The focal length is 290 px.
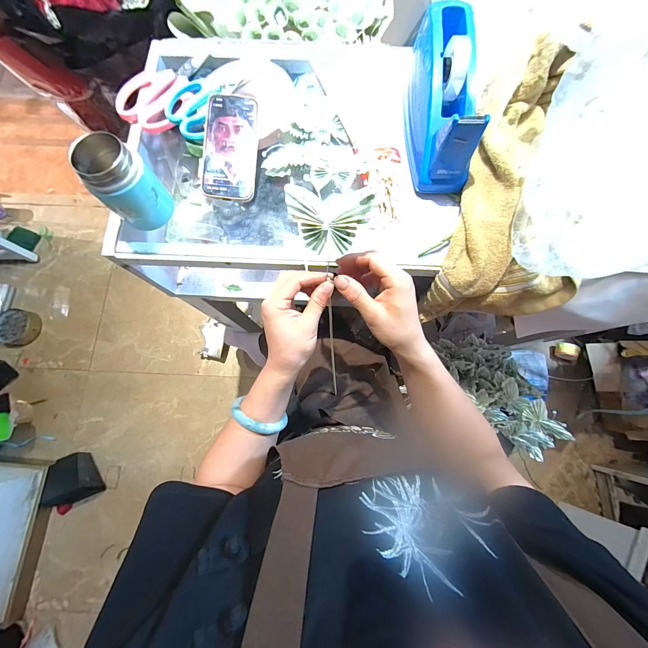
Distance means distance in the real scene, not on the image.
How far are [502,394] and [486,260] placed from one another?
0.42 metres

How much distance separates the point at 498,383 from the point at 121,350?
4.248 ft

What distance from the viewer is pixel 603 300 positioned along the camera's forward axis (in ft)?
1.31

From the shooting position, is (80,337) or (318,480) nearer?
(318,480)

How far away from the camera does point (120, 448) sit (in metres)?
1.04

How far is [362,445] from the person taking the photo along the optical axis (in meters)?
0.30

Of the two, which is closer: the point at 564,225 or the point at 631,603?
the point at 631,603

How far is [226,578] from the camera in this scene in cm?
18.7

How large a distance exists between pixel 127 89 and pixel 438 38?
46.0cm

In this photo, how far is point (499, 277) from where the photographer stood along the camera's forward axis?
382mm

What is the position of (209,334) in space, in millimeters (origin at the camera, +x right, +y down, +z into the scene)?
(-427, 37, 1066)

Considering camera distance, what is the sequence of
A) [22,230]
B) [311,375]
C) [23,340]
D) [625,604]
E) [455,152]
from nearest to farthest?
[625,604], [455,152], [311,375], [23,340], [22,230]

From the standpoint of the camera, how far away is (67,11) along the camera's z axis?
66.5 centimetres

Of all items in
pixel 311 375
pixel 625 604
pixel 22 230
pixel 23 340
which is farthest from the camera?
pixel 22 230

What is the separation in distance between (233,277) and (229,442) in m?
0.33

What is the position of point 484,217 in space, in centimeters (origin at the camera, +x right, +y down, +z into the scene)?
(21.0, -14.0, 37.7)

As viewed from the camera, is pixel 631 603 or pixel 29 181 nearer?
pixel 631 603

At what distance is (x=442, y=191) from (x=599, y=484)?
126.3 cm

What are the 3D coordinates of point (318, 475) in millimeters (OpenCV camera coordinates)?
(-5, 134, 254)

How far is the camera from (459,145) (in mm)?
352

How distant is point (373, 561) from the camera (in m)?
0.20

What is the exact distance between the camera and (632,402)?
888 millimetres

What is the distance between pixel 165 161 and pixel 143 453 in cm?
100.4
